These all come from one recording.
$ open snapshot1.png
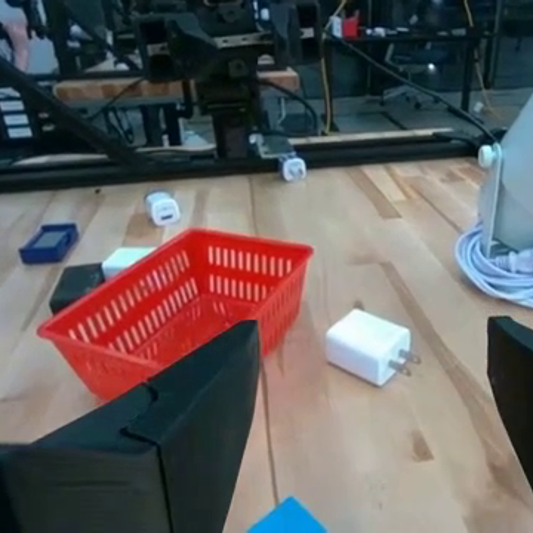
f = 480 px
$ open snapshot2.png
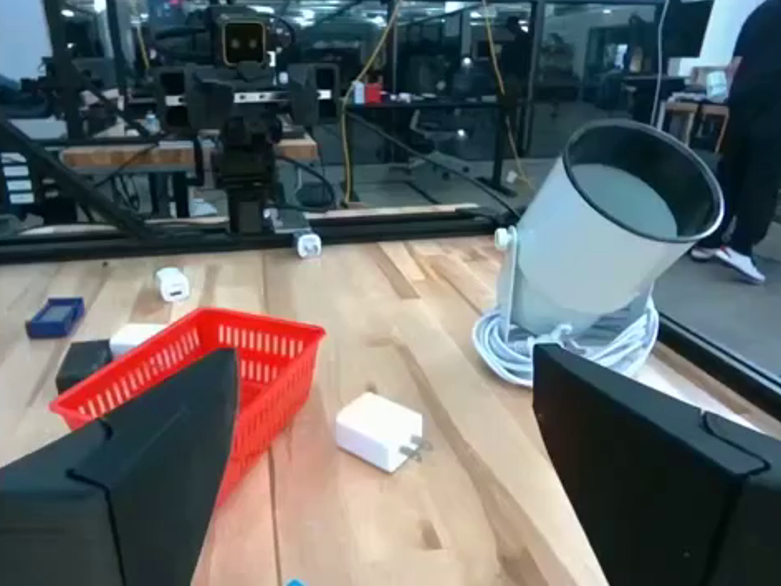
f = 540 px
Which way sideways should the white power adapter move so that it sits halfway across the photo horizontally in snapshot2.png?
right
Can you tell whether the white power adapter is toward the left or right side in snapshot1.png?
right
